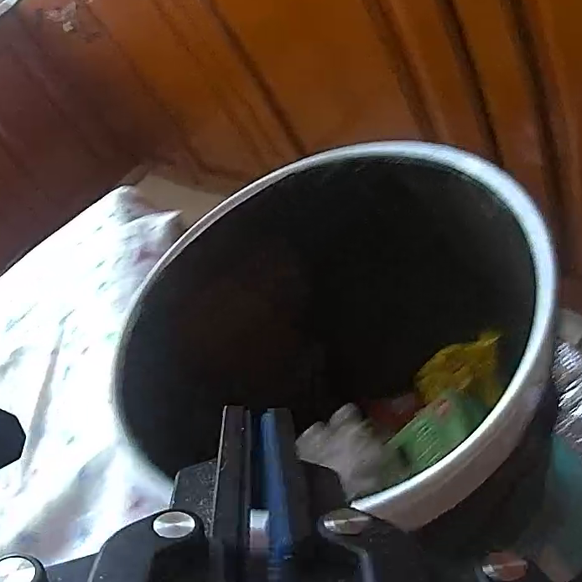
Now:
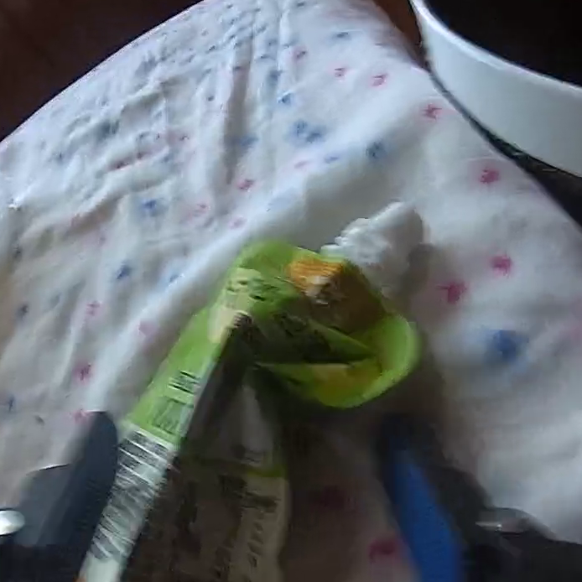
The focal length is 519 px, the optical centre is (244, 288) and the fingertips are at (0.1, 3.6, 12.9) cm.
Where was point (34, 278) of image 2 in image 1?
out of view
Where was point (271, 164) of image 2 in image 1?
[50, 459]
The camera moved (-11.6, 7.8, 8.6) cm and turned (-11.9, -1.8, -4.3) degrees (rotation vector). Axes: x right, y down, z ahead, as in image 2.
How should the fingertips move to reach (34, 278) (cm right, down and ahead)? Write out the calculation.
Same point in image 1: out of view, so can't triangulate
Depth: about 24.1 cm
Right of the camera: about -10.4 cm
Down from the camera: about -0.5 cm
Offset = (right, down, depth) - fingertips = (-10.4, -0.5, 24.1) - (0.1, 3.6, 12.9) = (-10.5, -4.1, 11.2) cm
Between the fingers? no
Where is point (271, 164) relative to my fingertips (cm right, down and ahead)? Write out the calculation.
Same point in image 1: (50, 459)
Lens distortion: too large to triangulate
Depth: about 19.6 cm
Right of the camera = (x - centre x) * depth / focal length = (271 - 244) * 19.6 / 519 = 1.0 cm
Down from the camera = (y - centre y) * depth / focal length = (164 - 288) * 19.6 / 519 = -4.7 cm
Offset = (right, down, depth) - fingertips = (1.0, -4.7, 19.6) - (0.1, 3.6, 12.9) = (0.9, -8.3, 6.7) cm
Between the fingers? no
